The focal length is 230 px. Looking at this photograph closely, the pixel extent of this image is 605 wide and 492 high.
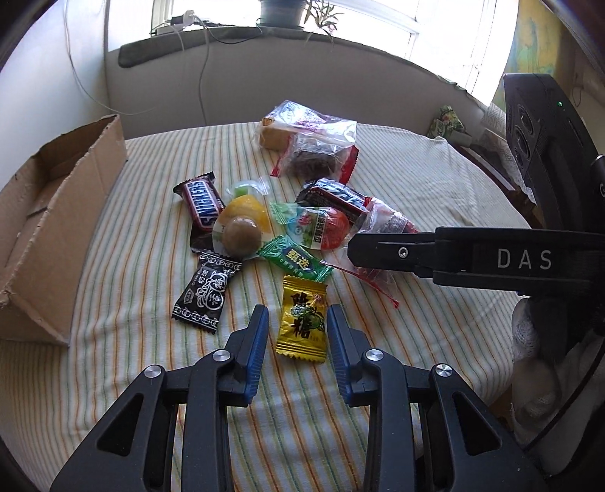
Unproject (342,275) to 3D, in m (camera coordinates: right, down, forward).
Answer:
(0.030, 0.016, 0.158)

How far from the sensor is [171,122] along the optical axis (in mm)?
528

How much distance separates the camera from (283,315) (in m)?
0.122

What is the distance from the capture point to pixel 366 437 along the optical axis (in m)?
0.088

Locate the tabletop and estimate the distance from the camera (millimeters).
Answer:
(416, 170), 291 millimeters

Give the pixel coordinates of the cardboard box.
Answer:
[56,212]

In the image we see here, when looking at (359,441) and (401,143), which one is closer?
(359,441)

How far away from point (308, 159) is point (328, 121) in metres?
0.095

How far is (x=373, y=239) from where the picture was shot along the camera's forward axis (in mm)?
122

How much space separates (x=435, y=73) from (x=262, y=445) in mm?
1081

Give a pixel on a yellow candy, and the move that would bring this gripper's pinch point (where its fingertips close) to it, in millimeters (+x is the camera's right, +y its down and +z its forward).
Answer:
(301, 323), offset (2, 3, -10)

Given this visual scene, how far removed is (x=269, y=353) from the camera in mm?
116

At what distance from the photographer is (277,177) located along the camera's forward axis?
0.226 metres

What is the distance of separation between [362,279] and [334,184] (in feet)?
0.288

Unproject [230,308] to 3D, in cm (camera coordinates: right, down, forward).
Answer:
(-3.9, 3.3, 13.0)

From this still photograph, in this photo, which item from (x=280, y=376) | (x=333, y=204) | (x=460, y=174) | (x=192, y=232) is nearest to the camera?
(x=280, y=376)

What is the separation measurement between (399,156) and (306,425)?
0.351m

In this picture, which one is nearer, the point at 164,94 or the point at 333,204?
the point at 333,204

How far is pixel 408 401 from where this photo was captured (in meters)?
0.054

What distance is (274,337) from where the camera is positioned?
12.2 centimetres
